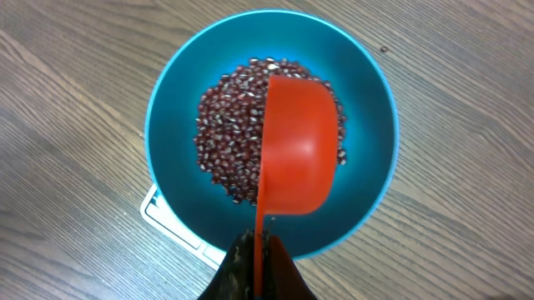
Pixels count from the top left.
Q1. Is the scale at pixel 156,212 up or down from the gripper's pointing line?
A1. Down.

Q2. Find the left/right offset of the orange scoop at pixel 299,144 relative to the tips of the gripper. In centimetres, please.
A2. Right by 1.2 centimetres.

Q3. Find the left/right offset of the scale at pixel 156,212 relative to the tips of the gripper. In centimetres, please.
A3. Left by 11.1 centimetres.

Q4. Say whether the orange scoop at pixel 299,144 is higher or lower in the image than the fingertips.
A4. Higher.

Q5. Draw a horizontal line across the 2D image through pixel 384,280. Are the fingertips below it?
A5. No.

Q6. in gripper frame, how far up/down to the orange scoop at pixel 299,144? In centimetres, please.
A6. Up by 3.2 centimetres.

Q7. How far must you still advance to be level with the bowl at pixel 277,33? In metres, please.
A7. Around 0.141 metres.

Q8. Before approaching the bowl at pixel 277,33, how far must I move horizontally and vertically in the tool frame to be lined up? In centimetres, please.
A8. Right by 0.8 centimetres, up by 6.6 centimetres.

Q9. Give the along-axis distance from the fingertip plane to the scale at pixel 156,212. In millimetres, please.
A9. Around 149 millimetres.

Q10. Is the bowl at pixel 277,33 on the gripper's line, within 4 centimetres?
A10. No.

